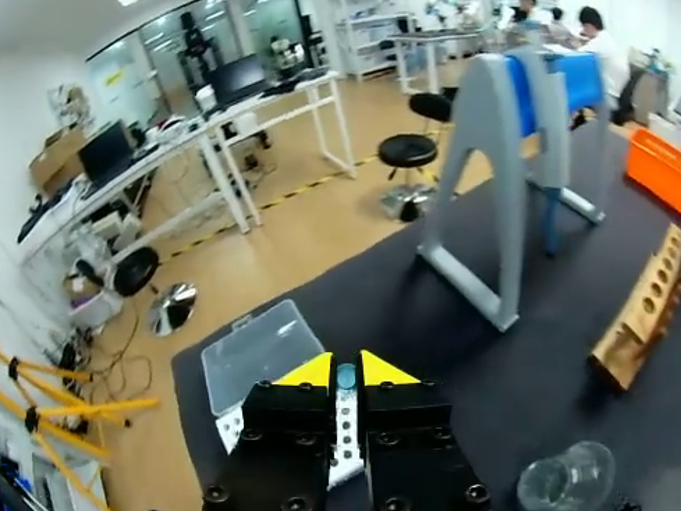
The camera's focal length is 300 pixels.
<question>I'd like the distance from the camera to the tip box at pixel (258, 361).</question>
<answer>31.5 cm</answer>
<question>Which would the camera see as farther away: point (234, 114) or point (162, 423)?</question>
<answer>point (234, 114)</answer>
<question>What depth does the camera see point (524, 355) at?</question>
<answer>27.1 cm</answer>
<question>quick q: point (482, 43) farther from cam than point (208, 75)? Yes or no?</question>
<answer>yes</answer>
<question>Tell me the distance between the camera and point (361, 120).</question>
<answer>270.9 cm</answer>
<question>Please estimate how far the tip box at pixel (258, 361) lies from point (524, 355).</question>
<answer>30.1 cm</answer>
